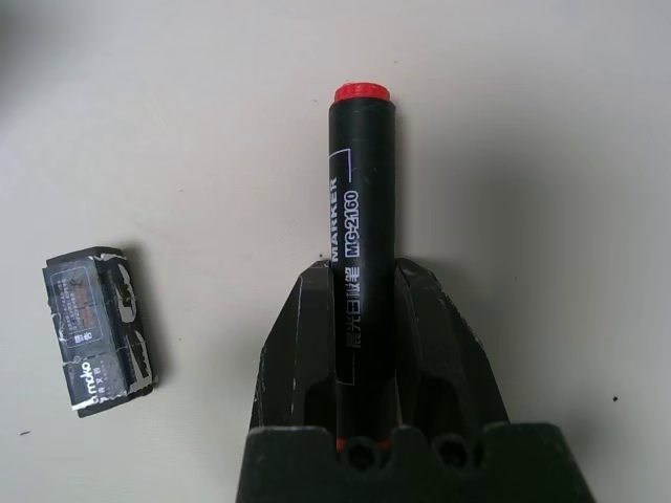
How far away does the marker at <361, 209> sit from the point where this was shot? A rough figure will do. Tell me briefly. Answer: Measured from the camera, the marker at <361, 209> is 11cm away.
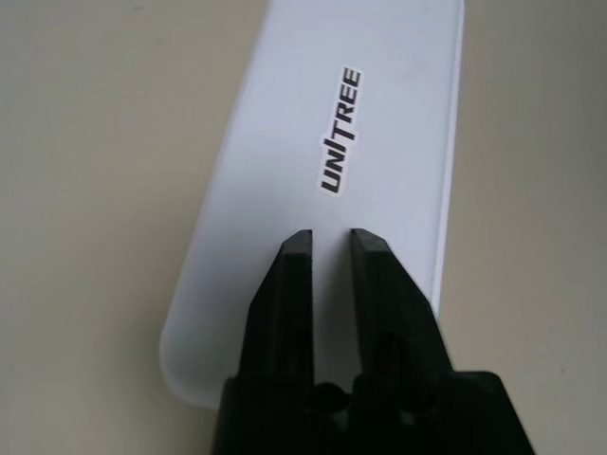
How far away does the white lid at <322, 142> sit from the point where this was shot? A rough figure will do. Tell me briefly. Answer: Measured from the camera, the white lid at <322, 142> is 13cm away.
